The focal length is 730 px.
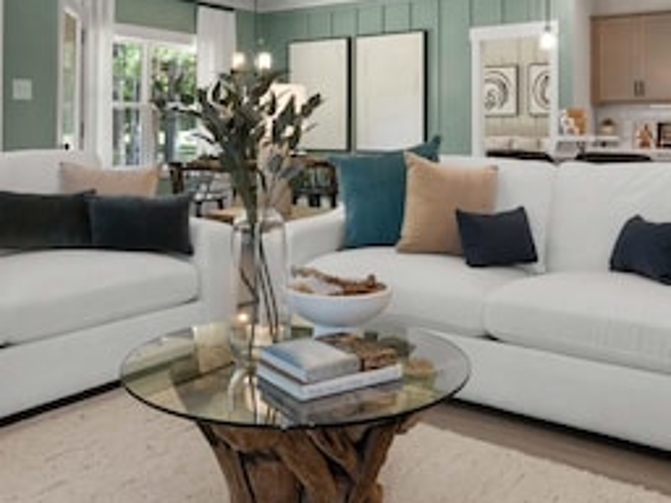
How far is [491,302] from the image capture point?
2762 millimetres

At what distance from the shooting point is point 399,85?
8.24 m

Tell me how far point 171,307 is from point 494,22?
5.55m

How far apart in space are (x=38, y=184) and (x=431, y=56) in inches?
218

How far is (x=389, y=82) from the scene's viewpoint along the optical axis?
27.2ft

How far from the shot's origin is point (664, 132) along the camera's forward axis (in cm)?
732

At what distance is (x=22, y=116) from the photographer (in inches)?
181

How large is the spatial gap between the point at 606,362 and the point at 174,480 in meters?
1.45

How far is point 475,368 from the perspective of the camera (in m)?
2.83

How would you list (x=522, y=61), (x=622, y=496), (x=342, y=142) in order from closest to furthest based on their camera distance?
(x=622, y=496) → (x=522, y=61) → (x=342, y=142)

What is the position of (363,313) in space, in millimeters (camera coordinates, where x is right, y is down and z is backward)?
(75, 159, -2083)

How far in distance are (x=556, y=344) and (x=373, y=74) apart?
20.6 feet

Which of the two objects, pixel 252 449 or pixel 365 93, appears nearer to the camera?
pixel 252 449

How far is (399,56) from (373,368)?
6911mm

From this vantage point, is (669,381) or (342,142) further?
(342,142)

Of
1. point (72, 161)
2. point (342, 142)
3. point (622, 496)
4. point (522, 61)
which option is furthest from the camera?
point (342, 142)

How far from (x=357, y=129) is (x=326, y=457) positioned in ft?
23.7

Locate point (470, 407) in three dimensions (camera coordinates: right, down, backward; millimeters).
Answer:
(509, 570, -2888)

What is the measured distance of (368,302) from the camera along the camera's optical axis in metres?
2.07

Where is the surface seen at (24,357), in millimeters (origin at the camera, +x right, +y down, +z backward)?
(-1130, 369, -2686)

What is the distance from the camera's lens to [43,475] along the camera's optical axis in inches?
91.7

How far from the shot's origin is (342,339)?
1999 millimetres

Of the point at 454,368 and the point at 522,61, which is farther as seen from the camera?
the point at 522,61
